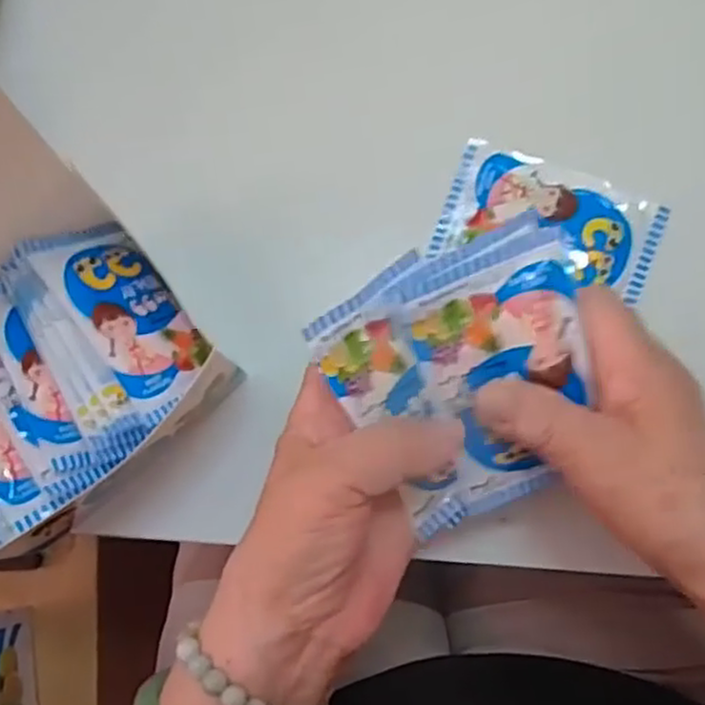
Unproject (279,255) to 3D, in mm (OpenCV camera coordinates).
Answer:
(-53, -60, 509)

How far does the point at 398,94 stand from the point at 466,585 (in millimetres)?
313

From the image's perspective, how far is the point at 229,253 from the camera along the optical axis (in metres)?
0.500

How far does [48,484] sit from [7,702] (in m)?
0.330

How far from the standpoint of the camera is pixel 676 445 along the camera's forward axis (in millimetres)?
274

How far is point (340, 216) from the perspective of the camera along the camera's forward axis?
507mm

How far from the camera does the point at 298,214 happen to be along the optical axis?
506mm

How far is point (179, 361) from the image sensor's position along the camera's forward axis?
34.5cm

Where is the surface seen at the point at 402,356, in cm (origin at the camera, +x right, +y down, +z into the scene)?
(1.8, 0.5, 29.6)

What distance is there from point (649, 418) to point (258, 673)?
17.2cm

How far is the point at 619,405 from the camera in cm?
28.5

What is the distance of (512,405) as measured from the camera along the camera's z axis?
0.970ft

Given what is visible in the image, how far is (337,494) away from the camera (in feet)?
0.832

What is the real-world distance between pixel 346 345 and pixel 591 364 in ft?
0.321

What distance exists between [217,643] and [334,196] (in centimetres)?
32.2

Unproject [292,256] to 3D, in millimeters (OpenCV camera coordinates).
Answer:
(-43, -59, 509)

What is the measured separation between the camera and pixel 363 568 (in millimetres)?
275

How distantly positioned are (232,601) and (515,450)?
133 mm
